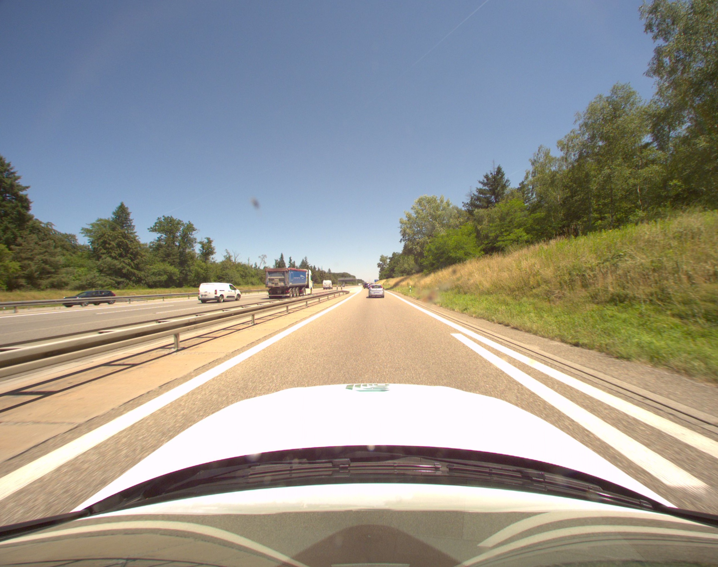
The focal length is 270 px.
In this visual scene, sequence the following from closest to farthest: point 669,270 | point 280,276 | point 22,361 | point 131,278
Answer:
point 22,361 < point 669,270 < point 280,276 < point 131,278

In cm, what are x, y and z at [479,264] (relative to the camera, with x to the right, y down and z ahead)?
(898, -135, 2088)

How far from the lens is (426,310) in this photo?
14.6 meters

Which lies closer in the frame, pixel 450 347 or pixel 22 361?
pixel 22 361

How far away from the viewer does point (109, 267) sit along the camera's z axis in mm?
66426

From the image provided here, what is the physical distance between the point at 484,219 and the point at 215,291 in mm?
32702

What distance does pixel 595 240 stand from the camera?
10.7 metres

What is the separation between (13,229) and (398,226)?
72.5 metres

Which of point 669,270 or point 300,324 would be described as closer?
point 669,270

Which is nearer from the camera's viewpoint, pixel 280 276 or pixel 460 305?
pixel 460 305

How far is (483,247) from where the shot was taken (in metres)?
33.5

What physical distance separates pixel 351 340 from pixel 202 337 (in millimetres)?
4343

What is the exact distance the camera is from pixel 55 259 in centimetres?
5253

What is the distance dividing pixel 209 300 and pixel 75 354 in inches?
809

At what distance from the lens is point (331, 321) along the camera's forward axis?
1072cm

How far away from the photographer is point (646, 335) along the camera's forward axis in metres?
5.24

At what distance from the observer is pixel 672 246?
23.7 feet

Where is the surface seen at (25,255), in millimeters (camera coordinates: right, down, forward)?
(-61726, -4798, 49046)

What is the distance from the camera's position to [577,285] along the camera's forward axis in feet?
28.8

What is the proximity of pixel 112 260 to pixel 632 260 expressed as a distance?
91257 millimetres

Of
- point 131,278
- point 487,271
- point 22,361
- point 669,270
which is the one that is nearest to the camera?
point 22,361

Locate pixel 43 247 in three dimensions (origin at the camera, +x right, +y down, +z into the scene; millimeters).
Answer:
(-62191, -6678, 52115)

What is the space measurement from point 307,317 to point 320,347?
586 cm
